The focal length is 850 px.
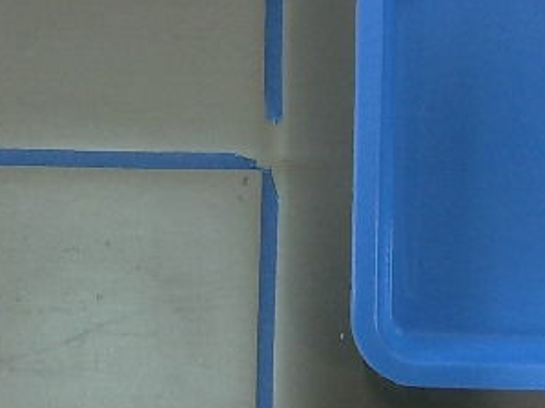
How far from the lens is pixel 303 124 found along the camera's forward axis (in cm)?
49.7

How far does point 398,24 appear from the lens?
493 mm

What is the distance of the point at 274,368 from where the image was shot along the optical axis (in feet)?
1.651

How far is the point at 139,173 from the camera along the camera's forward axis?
50.0 centimetres

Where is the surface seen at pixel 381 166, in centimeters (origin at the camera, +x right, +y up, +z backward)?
(6.0, 2.1, -47.0)

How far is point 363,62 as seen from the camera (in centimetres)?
46.5

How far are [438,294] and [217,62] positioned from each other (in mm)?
187

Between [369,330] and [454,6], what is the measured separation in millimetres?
191

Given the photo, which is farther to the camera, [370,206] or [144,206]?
[144,206]

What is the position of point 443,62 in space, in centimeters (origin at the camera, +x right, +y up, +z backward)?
(9.8, 8.1, -49.4)

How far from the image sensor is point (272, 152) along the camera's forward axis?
0.498m

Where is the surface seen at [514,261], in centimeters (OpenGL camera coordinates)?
(14.0, -3.3, -49.8)

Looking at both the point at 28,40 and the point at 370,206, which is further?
the point at 28,40

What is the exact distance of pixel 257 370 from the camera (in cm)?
50.3

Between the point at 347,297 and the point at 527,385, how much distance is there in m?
0.110

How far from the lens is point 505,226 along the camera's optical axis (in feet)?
1.632

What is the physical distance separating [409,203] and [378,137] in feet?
0.173

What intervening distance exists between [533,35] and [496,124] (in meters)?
0.054

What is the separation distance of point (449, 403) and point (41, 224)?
10.43 inches

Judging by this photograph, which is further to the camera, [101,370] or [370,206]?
[101,370]

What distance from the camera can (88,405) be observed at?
506mm
